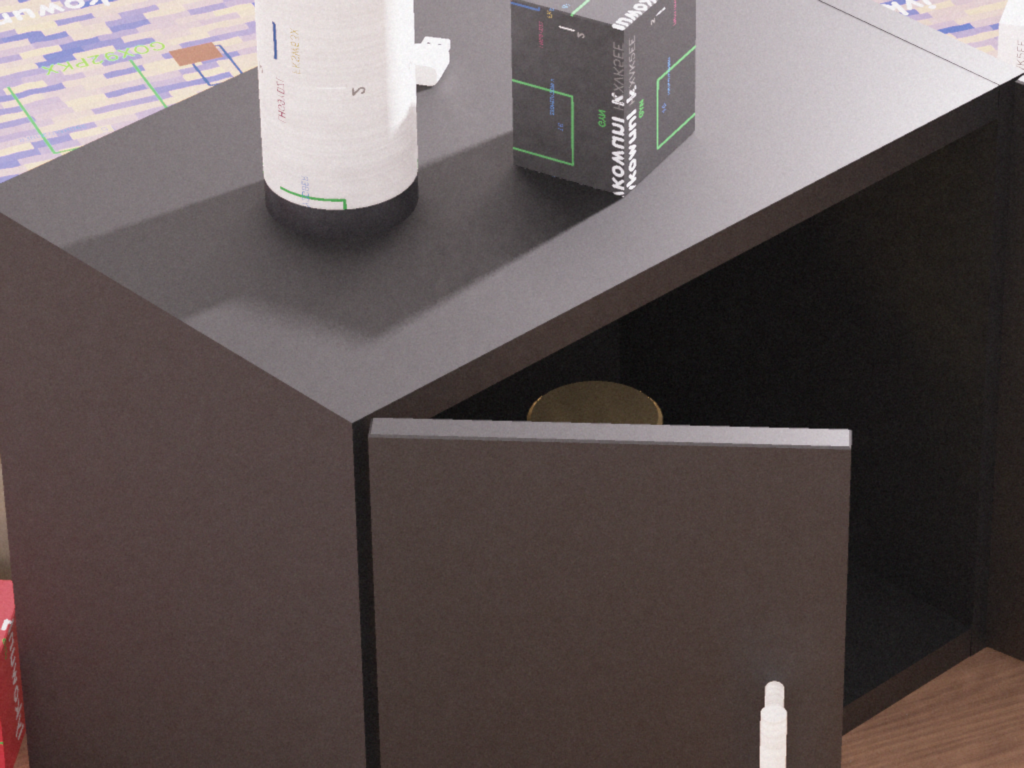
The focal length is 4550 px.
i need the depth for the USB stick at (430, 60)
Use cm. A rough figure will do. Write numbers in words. two hundred eleven centimetres
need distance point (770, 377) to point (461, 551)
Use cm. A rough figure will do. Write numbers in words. forty-five centimetres
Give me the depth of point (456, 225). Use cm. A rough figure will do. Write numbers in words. two hundred centimetres
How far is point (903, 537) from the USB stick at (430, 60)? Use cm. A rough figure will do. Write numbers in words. thirty-seven centimetres
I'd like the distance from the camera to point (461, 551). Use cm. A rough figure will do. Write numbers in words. one hundred ninety centimetres
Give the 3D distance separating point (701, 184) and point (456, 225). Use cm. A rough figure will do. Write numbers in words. eleven centimetres
